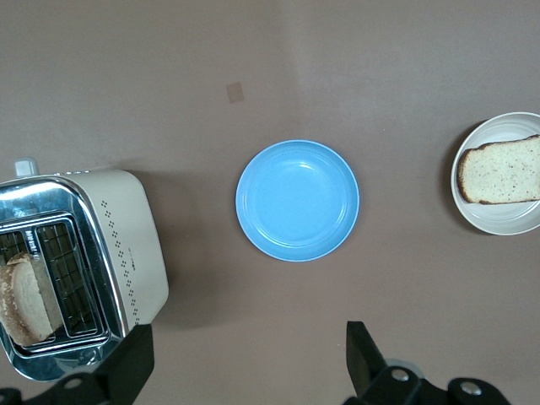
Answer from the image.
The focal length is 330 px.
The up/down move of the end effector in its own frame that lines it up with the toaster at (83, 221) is 2.6 cm up.
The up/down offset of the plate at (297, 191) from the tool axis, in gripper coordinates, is 5.2 cm up.
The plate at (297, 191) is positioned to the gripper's right.
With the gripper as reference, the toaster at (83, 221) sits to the left.
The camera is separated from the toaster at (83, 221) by 36.9 cm.
